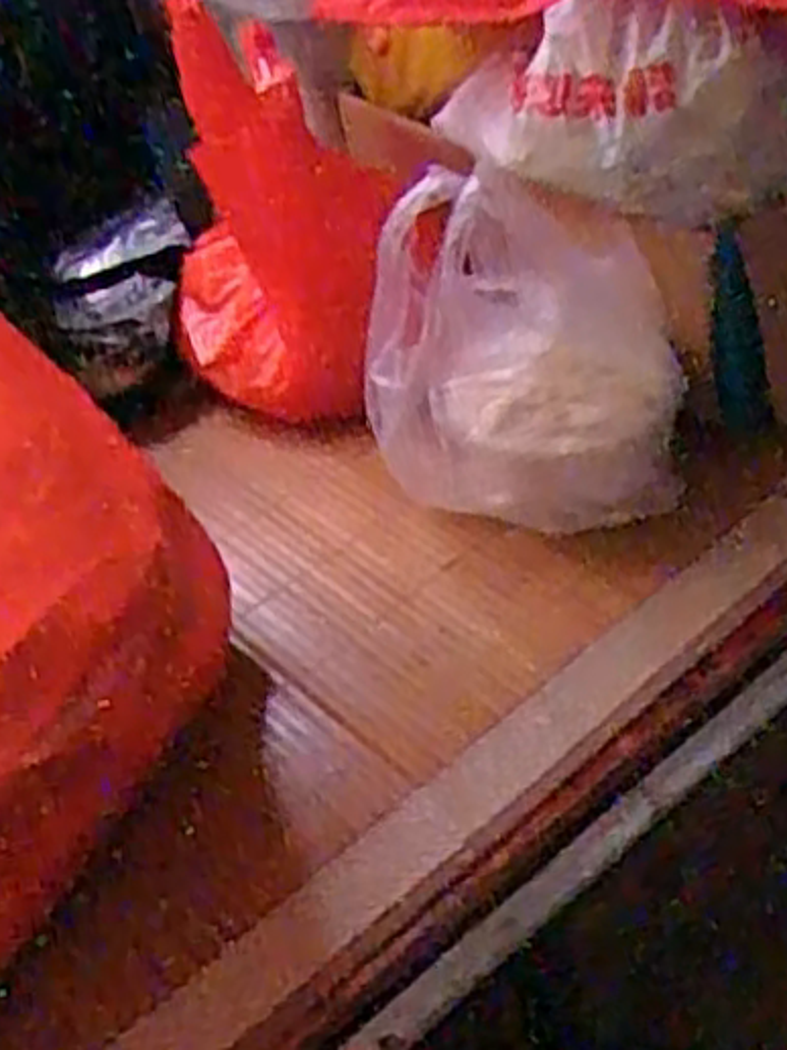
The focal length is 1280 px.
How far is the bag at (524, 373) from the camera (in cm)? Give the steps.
Edge pixels: (517, 178), (517, 524)
True span ≈ 20.9 cm
Apparent span = 524 − 178 = 346 px
Distance = focal length × true span / apparent span = 1280 × 20.9 / 346 = 77.3 cm
